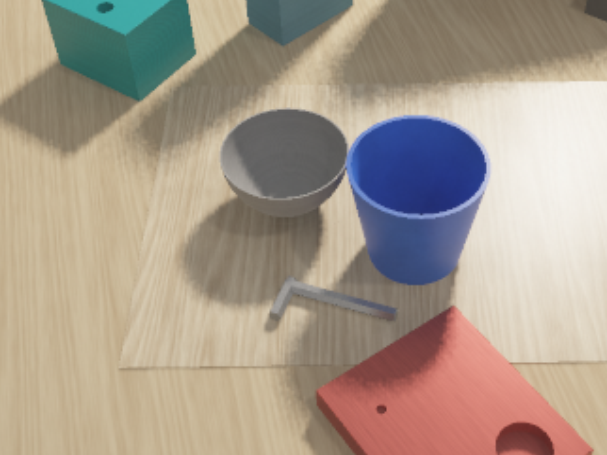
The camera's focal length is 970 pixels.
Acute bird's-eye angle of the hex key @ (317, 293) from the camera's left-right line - 21°
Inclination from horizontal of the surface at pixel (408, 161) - 80°
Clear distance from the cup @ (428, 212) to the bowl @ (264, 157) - 1.6 cm
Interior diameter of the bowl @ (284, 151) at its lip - 8.7 cm
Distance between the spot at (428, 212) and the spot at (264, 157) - 12.7 cm
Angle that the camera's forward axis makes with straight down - 41°
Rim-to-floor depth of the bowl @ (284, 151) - 4.5 cm
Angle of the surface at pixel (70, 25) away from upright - 0°
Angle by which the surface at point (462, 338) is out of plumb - 90°
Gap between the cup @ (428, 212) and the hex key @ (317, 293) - 2.3 cm
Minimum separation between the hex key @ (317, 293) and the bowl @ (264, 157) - 4.2 cm
